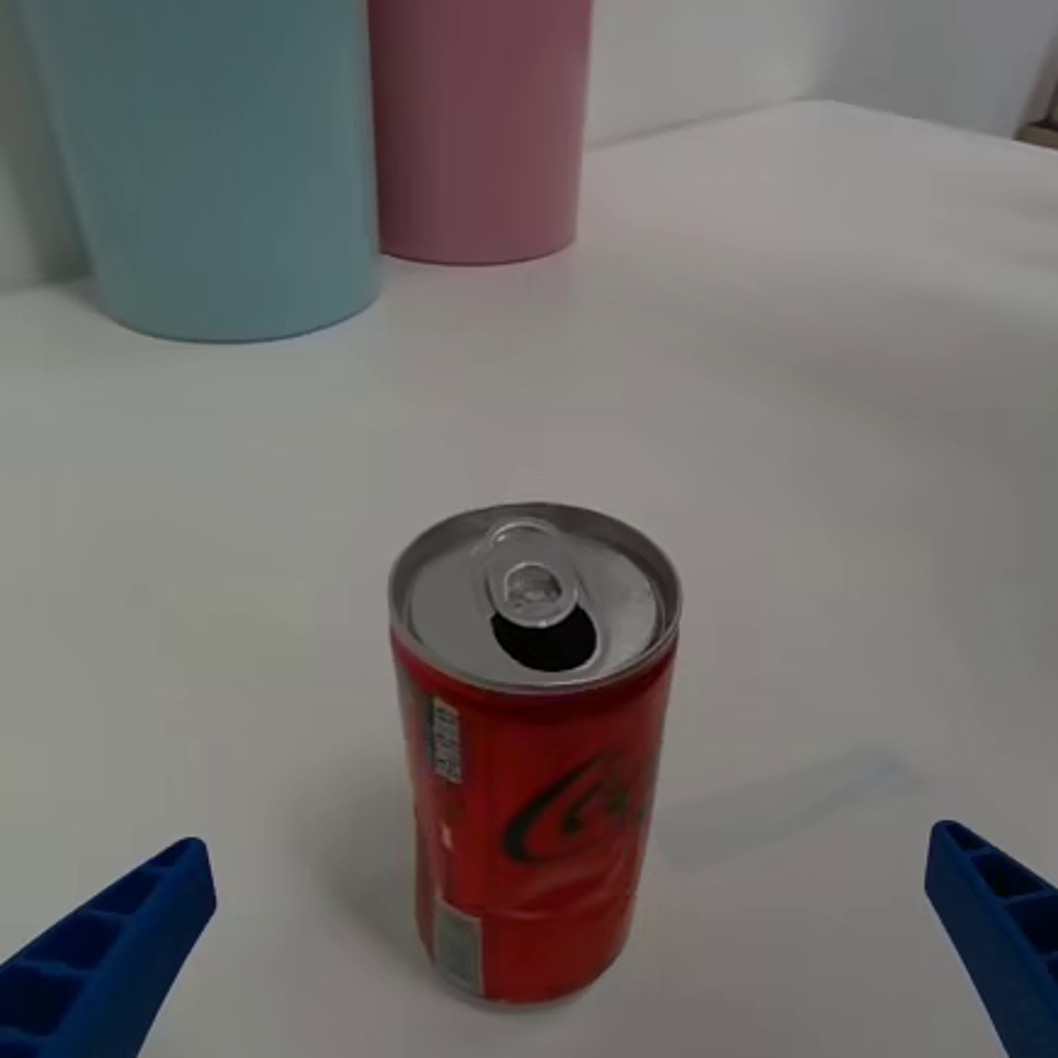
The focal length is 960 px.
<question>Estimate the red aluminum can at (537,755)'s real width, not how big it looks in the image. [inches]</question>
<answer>The true width of the red aluminum can at (537,755) is 1.8 in.</answer>
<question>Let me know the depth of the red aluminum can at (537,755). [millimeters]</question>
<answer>The camera is separated from the red aluminum can at (537,755) by 160 mm.</answer>
